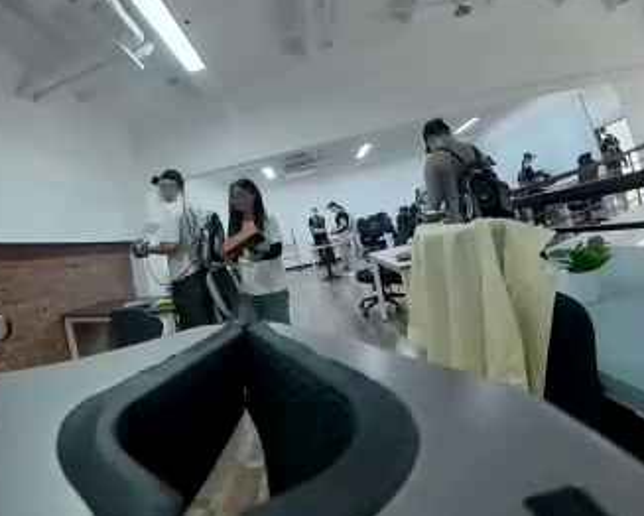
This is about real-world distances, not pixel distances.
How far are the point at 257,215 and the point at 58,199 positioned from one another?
6.787 ft

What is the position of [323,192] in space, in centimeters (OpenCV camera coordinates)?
(7.4, -154.4, 704.3)

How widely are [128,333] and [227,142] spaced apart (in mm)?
2537

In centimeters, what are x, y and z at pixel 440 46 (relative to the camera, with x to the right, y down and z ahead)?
(177.2, -272.9, 340.7)

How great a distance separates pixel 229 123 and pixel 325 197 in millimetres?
3877

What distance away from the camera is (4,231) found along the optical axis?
154.3cm

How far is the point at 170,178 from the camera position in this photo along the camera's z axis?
6.823 ft

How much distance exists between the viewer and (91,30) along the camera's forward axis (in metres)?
1.61

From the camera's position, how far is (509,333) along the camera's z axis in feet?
1.73

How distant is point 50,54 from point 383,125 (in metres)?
3.84

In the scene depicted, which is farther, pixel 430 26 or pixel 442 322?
pixel 430 26

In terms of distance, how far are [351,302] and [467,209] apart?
2.75 metres

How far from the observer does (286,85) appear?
3.40 metres

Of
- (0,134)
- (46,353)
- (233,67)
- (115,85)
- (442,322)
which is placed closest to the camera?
(442,322)

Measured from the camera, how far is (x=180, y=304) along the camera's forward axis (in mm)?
2102

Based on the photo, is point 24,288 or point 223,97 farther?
point 223,97

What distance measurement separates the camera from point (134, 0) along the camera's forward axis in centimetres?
119.0

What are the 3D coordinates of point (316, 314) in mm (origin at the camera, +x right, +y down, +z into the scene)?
(-71, 764, 4204)

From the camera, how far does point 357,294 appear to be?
4.74 m

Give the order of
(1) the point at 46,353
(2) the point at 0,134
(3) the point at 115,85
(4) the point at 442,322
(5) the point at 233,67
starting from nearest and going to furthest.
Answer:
(4) the point at 442,322, (2) the point at 0,134, (1) the point at 46,353, (3) the point at 115,85, (5) the point at 233,67

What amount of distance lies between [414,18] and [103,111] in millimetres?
4464

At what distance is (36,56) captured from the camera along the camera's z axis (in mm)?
1505

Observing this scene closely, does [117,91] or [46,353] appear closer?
[46,353]
